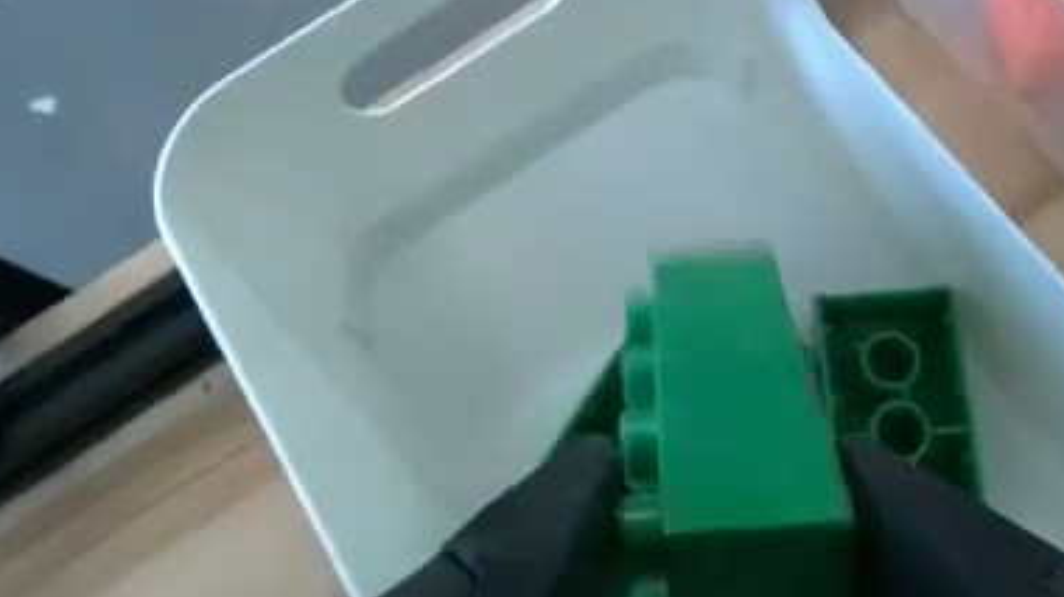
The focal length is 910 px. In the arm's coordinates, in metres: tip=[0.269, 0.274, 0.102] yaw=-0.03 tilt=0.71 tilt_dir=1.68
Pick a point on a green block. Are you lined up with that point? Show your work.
Green block: at (729, 399)
Spot straight below the gripper: (736, 483)
Offset right in the picture ≈ 0.000 m
Offset up in the picture ≈ 0.006 m
Picture right, in the arm's axes = (cos(yaw), sin(yaw)) = (cos(-0.03), sin(-0.03)) = (1.000, -0.030)
Picture up, in the arm's axes = (-sin(yaw), cos(yaw)) = (0.030, 1.000)
Move = offset right × picture right + offset up × picture up = 0.000 × (1.000, -0.030) + 0.006 × (0.030, 1.000) = (0.000, 0.006) m
Goal = tip + move = (0.269, 0.274) + (0.000, 0.006) = (0.269, 0.280) m
Length of the move = √(0.000² + 0.006²) = 0.006 m
Lined up (within 0.02 m)? 0.006 < 0.02, so yes
